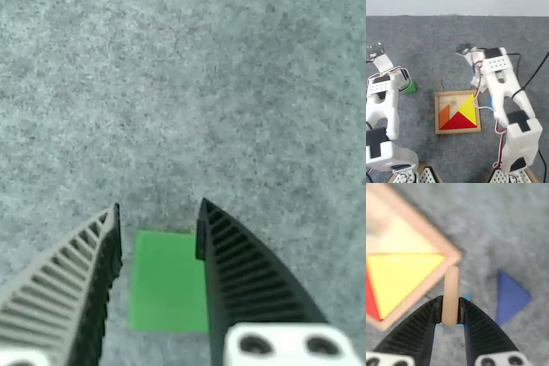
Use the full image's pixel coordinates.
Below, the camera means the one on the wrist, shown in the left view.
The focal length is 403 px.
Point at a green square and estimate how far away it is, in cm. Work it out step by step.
Pixel: (168, 281)
Endpoints: (167, 331), (171, 231)
Apparent span = sqrt((171 - 167)^2 + (331 - 231)^2) = 100 px
Physical span: about 3.6 cm
Distance = focal length * physical span / apparent span = 403 * 3.6 / 100 = 14.5 cm
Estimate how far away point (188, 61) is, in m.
0.168
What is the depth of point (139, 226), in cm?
15.9
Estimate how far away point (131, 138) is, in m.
0.162
